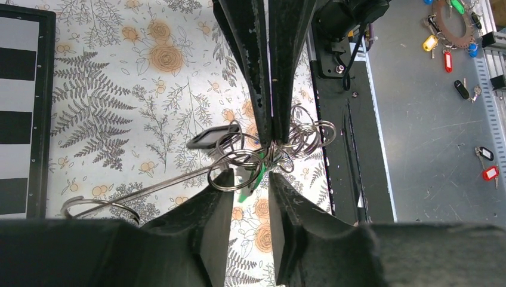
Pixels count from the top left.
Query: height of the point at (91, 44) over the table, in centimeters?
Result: 0 cm
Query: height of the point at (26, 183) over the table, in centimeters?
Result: 2 cm
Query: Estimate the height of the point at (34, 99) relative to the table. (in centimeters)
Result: 2 cm
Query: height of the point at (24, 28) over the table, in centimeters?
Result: 2 cm
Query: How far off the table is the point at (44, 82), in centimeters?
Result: 2 cm
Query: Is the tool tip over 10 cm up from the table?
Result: yes
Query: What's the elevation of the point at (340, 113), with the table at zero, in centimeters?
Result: 0 cm
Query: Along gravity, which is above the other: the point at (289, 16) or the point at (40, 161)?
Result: the point at (289, 16)
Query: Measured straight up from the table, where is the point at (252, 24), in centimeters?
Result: 28 cm
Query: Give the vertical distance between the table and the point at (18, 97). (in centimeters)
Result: 2 cm
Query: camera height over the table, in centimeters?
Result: 35 cm
